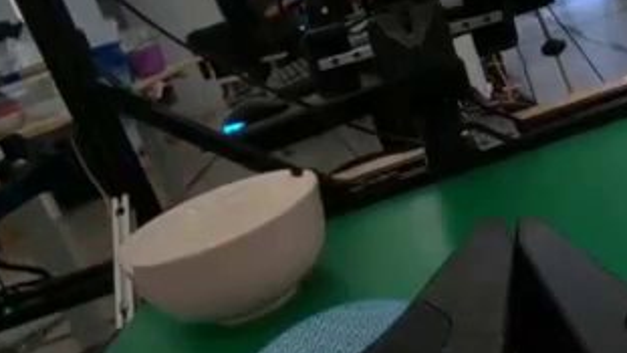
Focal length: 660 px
Query: Pick the nearer of the point at [599, 162] and the point at [446, 347]. Answer in a sentence.
Result: Comparing how far the point at [599, 162] and the point at [446, 347] are from the camera, the nearer is the point at [446, 347].
Query: Pick the nearer of the point at [134, 188] and the point at [138, 255]. Answer in a sentence.
Result: Comparing how far the point at [134, 188] and the point at [138, 255] are from the camera, the nearer is the point at [138, 255].
Query: Pick the nearer of the point at [543, 113] and the point at [470, 19]. Answer in a sentence.
Result: Comparing how far the point at [543, 113] and the point at [470, 19] are from the camera, the nearer is the point at [470, 19].
Query: the depth at the point at [396, 164]? Give it in cm. Answer in a sentence.
Result: From where the picture was taken, the point at [396, 164] is about 82.0 centimeters away.
